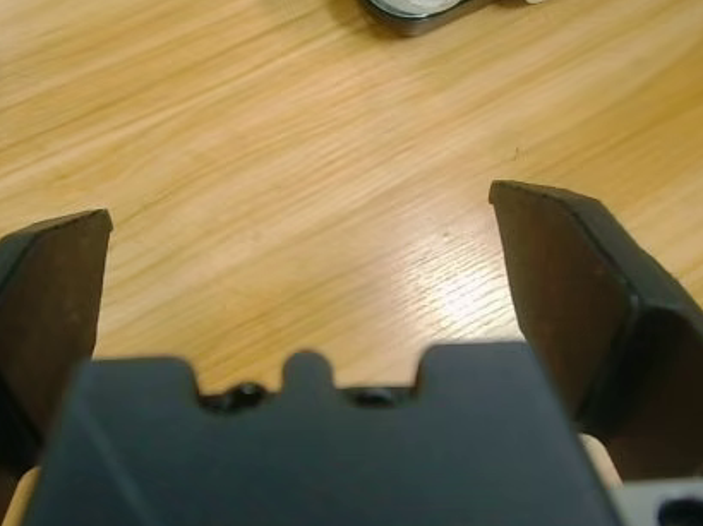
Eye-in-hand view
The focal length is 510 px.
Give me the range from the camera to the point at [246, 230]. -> 264 millimeters
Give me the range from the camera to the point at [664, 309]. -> 78 millimeters
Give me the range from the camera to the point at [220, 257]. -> 259 millimeters
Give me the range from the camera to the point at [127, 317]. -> 246 millimeters
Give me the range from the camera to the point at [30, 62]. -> 249 millimeters
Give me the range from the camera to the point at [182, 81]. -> 266 millimeters
